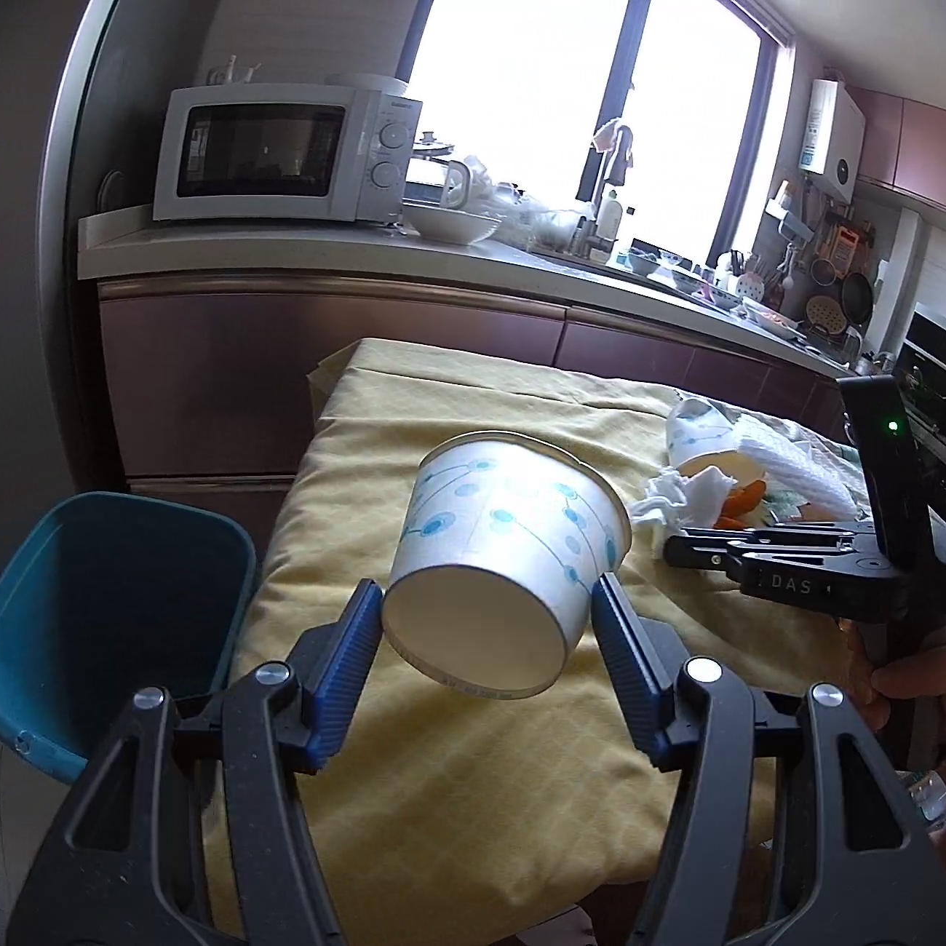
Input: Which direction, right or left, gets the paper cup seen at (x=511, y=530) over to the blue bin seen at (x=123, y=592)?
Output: left
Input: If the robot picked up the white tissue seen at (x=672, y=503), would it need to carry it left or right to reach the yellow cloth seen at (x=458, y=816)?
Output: left
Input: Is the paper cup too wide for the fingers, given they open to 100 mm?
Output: No.
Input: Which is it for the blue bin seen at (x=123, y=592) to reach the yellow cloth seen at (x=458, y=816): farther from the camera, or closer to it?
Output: closer
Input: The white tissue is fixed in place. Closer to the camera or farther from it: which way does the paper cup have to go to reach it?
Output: farther
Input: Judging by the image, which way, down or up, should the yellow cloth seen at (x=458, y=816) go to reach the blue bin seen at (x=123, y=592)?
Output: up
